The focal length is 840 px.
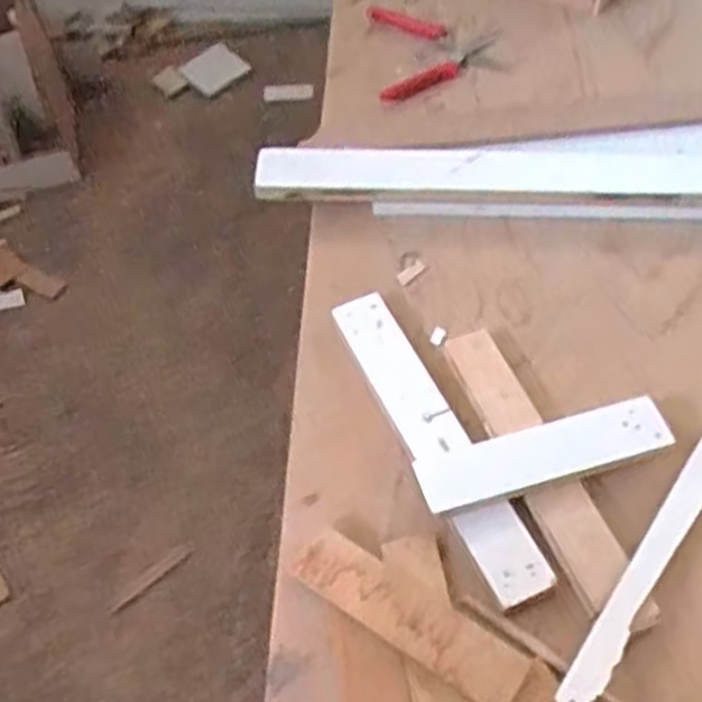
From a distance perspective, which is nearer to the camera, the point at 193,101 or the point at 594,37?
the point at 594,37

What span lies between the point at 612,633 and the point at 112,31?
5.945 feet

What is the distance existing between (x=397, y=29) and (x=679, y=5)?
1.015 ft

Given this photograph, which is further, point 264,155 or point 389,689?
point 264,155

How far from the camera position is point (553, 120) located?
86.2 centimetres

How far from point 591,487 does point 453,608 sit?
0.510 ft

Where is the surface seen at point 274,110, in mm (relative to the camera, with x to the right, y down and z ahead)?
(-181, -567, 1967)

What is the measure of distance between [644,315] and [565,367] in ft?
0.274

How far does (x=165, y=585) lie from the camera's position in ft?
4.569

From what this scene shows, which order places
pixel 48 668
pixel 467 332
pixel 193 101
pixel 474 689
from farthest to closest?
pixel 193 101 → pixel 48 668 → pixel 467 332 → pixel 474 689

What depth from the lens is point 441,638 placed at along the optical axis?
0.593 meters

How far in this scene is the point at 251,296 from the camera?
1514mm

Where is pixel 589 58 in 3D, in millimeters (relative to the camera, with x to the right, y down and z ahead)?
(252, -309, 891)

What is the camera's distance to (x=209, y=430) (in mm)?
1524

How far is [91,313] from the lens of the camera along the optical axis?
5.464 ft

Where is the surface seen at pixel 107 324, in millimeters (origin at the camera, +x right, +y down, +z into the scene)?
(-486, -53, 1664)

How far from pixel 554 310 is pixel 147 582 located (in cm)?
93.2

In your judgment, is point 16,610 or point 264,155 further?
point 16,610

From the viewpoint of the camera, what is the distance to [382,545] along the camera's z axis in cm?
62.9

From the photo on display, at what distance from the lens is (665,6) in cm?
92.6

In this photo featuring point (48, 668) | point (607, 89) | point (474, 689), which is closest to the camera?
point (474, 689)

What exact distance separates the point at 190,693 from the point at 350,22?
1010 mm

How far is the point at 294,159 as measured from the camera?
0.800 m
